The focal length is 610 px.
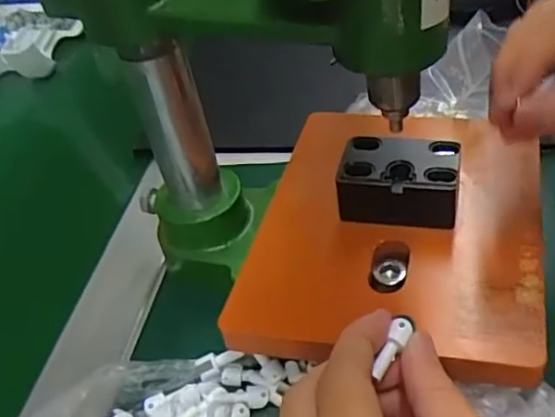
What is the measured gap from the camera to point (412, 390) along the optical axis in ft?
0.655

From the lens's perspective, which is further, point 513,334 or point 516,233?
point 516,233

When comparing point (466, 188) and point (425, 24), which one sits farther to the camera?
point (466, 188)

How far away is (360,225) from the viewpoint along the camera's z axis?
28.8cm

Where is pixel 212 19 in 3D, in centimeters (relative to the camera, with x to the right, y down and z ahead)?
(-2.4, -7.0, 23.1)

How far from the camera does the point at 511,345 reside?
22.4cm

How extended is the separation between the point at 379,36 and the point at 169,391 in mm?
180

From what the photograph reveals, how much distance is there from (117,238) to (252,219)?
7.9cm

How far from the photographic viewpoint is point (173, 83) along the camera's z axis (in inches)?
10.69

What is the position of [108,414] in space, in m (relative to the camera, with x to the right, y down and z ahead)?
(-0.072, 0.089, 0.275)

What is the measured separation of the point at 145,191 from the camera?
0.344 metres

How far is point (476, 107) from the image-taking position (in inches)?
12.66

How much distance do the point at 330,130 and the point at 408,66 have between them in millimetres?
131

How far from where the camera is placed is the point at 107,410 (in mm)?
274

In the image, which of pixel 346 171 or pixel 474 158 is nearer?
pixel 346 171

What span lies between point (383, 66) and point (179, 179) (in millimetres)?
127

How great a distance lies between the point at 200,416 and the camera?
0.268 meters

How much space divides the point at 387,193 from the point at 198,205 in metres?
0.097

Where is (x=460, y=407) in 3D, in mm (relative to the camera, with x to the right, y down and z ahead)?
(58, 63, 188)

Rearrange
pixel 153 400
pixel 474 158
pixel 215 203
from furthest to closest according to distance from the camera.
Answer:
pixel 474 158 → pixel 215 203 → pixel 153 400

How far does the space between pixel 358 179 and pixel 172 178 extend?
93mm

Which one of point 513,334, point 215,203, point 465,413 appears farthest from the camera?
point 215,203

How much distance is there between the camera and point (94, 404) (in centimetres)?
27.1
